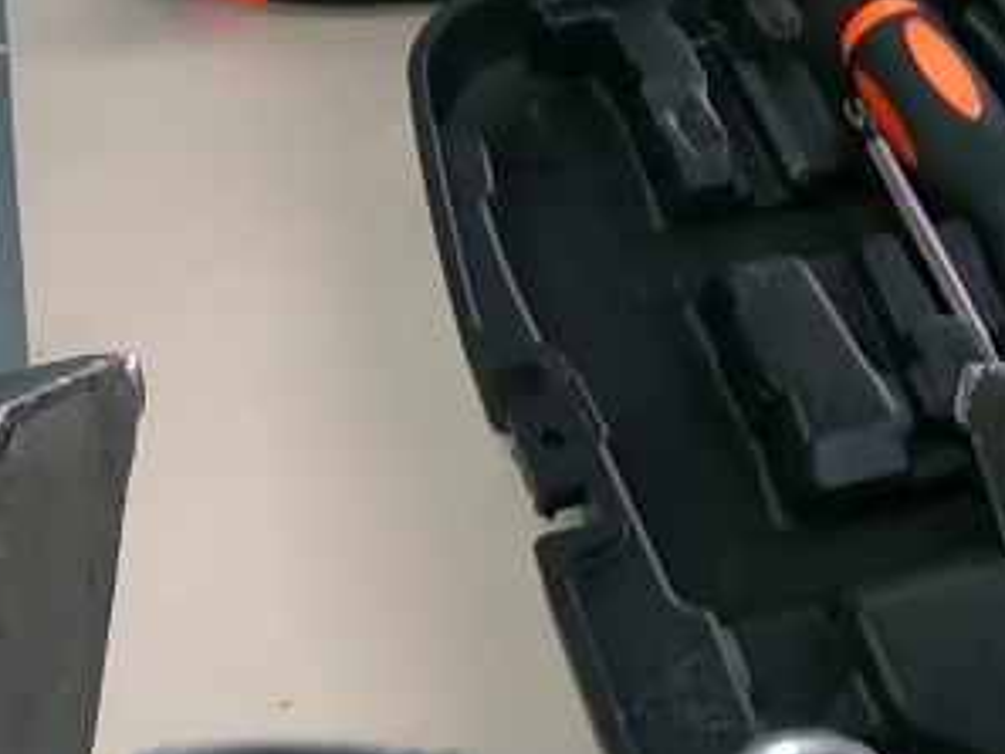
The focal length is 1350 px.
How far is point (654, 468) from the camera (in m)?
0.262
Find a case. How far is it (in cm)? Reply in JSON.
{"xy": [712, 349], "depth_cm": 27.5}
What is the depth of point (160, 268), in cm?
31.8
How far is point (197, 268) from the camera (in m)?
0.317
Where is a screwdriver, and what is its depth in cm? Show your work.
Location: (878, 45)
Opposite edges: (915, 175), (1000, 103)
Size in the image = sqrt((1000 - 915)^2 + (175 - 103)^2) = 111 px
Real size: about 2.4 cm
Depth = focal length * real size / size in the image = 1350 * 2.4 / 111 = 29.2 cm
